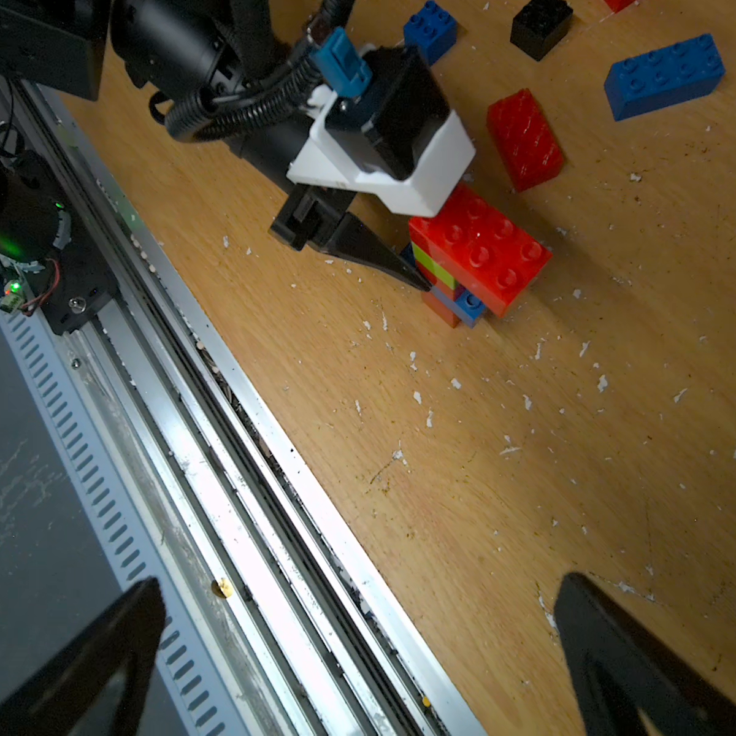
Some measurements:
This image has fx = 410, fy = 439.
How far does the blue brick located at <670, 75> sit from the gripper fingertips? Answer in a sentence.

The gap from the gripper tips to the blue brick located at <670, 75> is around 14.8 inches.

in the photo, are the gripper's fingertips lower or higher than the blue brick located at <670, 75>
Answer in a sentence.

In the photo, the gripper's fingertips appear lower than the blue brick located at <670, 75>.

